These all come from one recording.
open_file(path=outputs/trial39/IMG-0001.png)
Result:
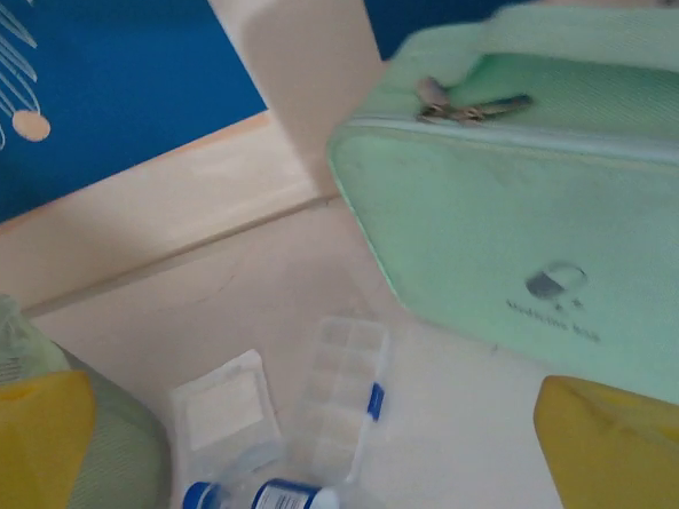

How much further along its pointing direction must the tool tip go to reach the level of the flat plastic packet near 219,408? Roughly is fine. roughly 22 cm
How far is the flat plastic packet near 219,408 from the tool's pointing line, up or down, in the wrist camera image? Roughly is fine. 25 cm down
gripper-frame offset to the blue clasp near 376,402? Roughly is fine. 5 cm to the right, then 20 cm down, then 18 cm forward
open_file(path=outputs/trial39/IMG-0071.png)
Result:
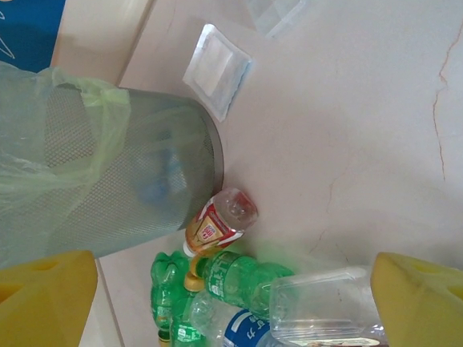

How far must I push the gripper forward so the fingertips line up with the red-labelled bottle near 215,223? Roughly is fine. roughly 23 cm
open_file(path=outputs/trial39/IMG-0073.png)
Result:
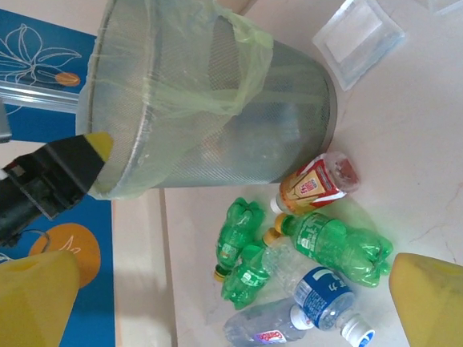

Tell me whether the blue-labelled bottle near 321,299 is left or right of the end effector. right
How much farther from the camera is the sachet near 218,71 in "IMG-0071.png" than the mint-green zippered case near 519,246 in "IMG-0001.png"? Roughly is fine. 22 cm
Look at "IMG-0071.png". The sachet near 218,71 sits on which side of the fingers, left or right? left
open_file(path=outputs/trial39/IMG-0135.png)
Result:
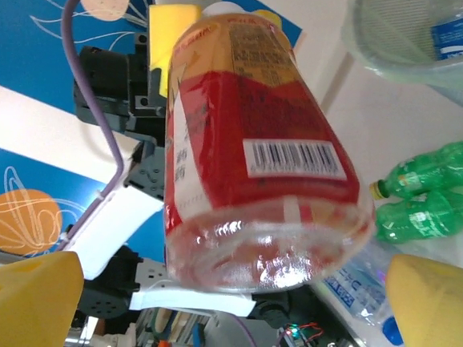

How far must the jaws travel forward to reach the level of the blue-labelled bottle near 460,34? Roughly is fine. roughly 27 cm
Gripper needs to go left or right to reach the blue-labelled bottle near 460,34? right
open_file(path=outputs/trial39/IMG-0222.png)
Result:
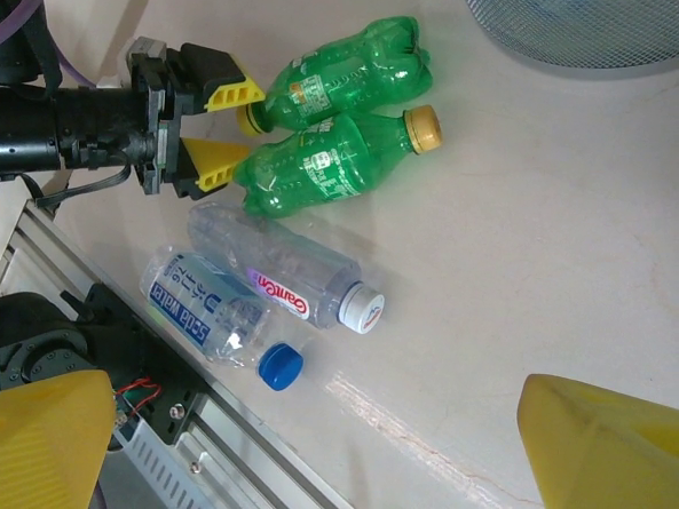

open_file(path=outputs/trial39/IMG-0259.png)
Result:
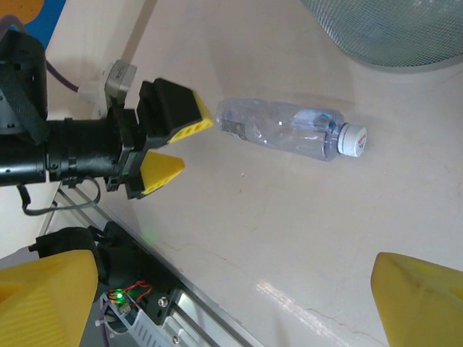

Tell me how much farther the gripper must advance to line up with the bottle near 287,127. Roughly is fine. roughly 26 cm
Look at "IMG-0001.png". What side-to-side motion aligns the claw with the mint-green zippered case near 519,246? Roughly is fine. 10 cm to the right
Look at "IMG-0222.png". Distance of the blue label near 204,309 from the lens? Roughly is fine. roughly 35 cm
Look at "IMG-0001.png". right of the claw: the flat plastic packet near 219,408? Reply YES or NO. NO
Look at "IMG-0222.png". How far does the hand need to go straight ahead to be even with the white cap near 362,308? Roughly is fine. roughly 18 cm
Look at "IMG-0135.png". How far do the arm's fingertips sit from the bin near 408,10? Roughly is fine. roughly 37 cm
